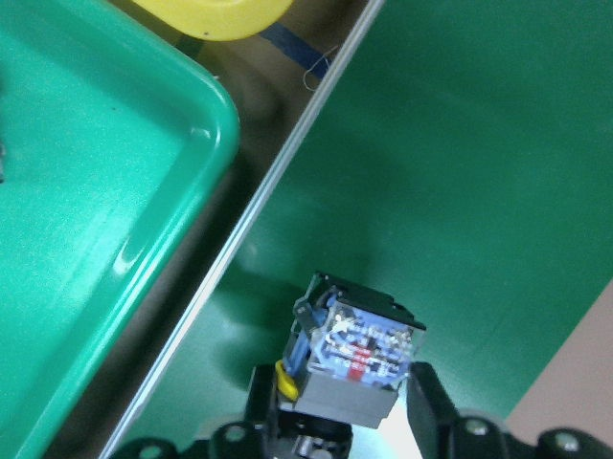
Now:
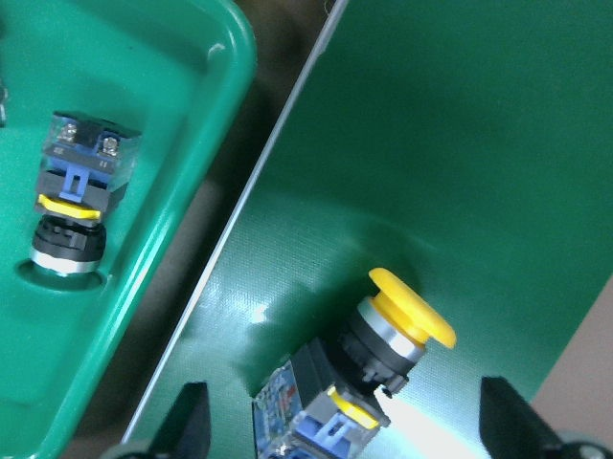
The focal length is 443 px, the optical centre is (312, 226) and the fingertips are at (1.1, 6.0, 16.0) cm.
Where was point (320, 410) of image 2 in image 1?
out of view
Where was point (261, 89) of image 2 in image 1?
[244, 156]
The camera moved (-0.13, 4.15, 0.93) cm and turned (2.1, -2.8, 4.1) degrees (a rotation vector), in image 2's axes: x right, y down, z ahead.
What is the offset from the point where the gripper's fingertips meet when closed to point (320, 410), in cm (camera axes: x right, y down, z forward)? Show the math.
In image 1: out of view, so can't triangulate
Estimated depth ~ 15.1 cm
Right of the camera = (x - centre x) * depth / focal length = (320 - 312) * 15.1 / 443 = 0.3 cm
Down from the camera = (y - centre y) * depth / focal length = (410 - 226) * 15.1 / 443 = 6.3 cm
From the fingertips = (right, down, depth) - fingertips = (0.3, 6.3, 15.1) - (1.1, 6.0, 16.0) = (-0.8, 0.3, -0.9) cm
Between the fingers? yes
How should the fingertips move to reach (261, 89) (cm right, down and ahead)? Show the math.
In image 1: (244, 156)
Lens distortion: small
Corrected for the turn = (244, 156) rotated by (-2.1, 2.8, -4.1) degrees = (262, 177)
Parallax in y = 177 - 89 = 88 px
Pixels from centre = 177 - 226 = -49 px
Depth = (focal length * move down - pixels from centre * move ahead) / parallax = (443 * 4.15 - (-49) * 0.93) / 88 = (1838.45 - (-45.57)) / 88 = 1884.02 / 88 = 21.4 cm
Right of the camera = (x - centre x) * depth / focal length = (261 - 312) * 21.4 / 443 = -2.5 cm
Down from the camera = (y - centre y) * depth / focal length = (89 - 226) * 21.4 / 443 = -6.6 cm
From the fingertips = (right, down, depth) - fingertips = (-2.5, -6.6, 21.4) - (1.1, 6.0, 16.0) = (-3.6, -12.6, 5.4) cm
Between the fingers? no
